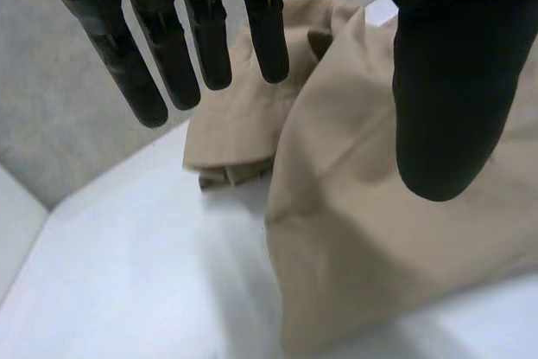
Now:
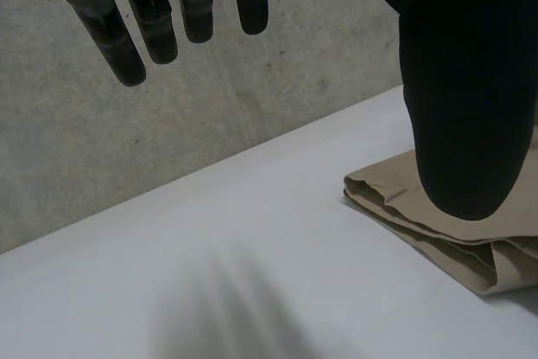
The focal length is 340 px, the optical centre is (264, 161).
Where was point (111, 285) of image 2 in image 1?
[180, 196]
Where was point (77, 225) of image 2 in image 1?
[133, 157]
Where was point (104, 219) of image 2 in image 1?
[156, 148]
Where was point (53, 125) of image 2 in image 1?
[92, 67]
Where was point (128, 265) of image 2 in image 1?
[190, 179]
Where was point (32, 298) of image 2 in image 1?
[116, 216]
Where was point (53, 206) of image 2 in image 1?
[109, 143]
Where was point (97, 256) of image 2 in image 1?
[160, 177]
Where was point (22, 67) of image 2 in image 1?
[51, 14]
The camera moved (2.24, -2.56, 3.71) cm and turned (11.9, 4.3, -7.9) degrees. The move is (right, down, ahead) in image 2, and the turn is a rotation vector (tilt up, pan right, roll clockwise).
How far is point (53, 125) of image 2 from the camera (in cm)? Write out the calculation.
Same point in image 1: (92, 67)
Lens distortion: small
With the camera's turn undone = (92, 67) rotated by (-11.9, -4.3, 7.9) degrees = (77, 113)
Disparity in x = 77 − 53 = 24 px
Pixels from centre = 77 − 264 = -187 px
Depth = (focal length × move right − pixels from centre × move ahead) / disparity = (340 × 2.24 − (-187) × 3.71) / 24 = (761.6 − (-693.77)) / 24 = 1455.37 / 24 = 60.6 cm
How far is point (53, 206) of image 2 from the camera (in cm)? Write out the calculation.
Same point in image 1: (109, 143)
Lens distortion: small
With the camera's turn undone = (109, 143) rotated by (-11.9, -4.3, 7.9) degrees = (76, 190)
Disparity in x = 76 − 53 = 23 px
Pixels from centre = 76 − 264 = -188 px
Depth = (focal length × move right − pixels from centre × move ahead) / disparity = (340 × 2.24 − (-188) × 3.71) / 23 = (761.6 − (-697.48)) / 23 = 1459.08 / 23 = 63.4 cm
